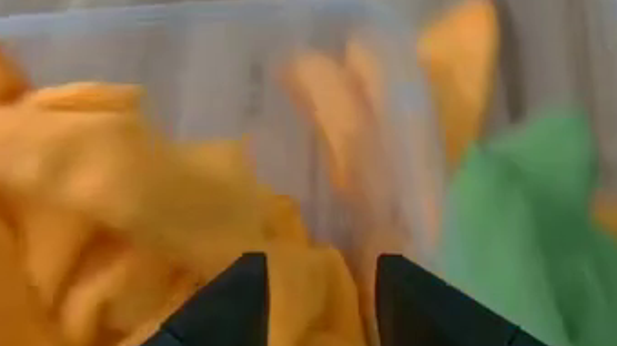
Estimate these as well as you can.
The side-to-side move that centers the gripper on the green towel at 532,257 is 3.8 inches to the right.
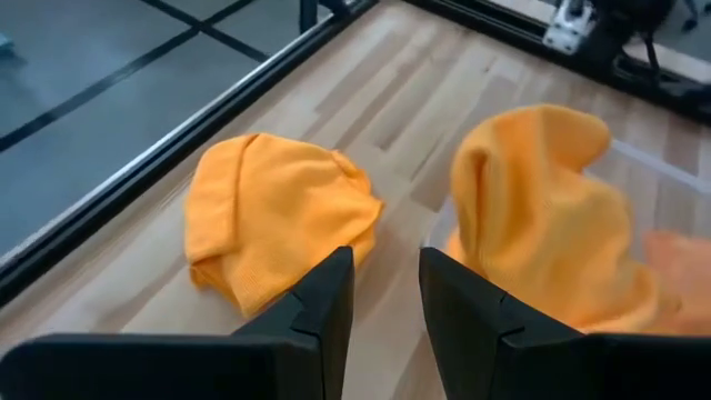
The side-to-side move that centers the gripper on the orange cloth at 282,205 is 3.3 inches to the left.
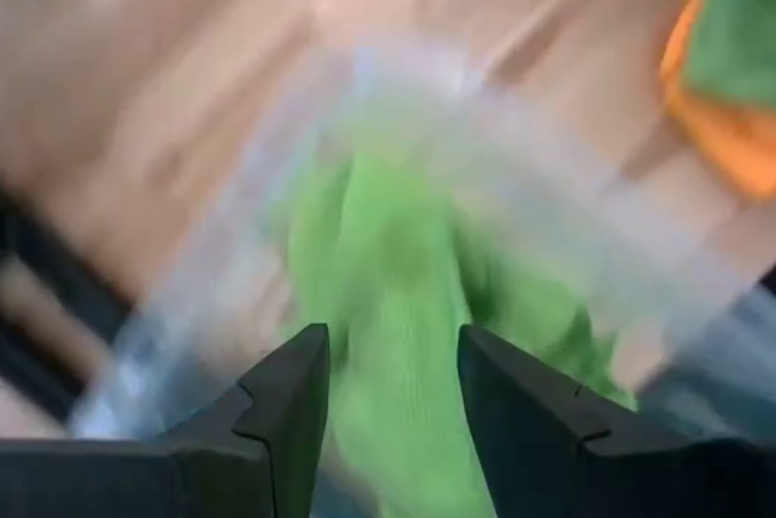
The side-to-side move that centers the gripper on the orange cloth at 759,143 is 9.2 inches to the right.
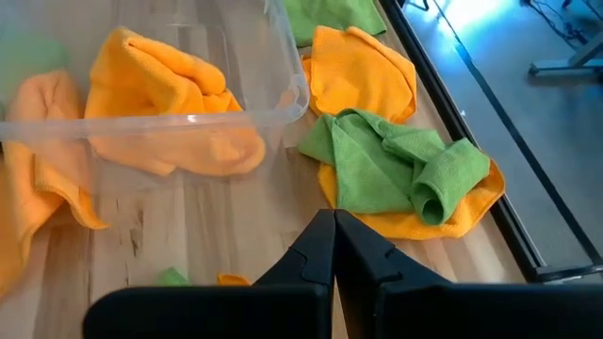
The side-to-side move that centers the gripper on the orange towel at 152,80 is 6.9 inches to the left.
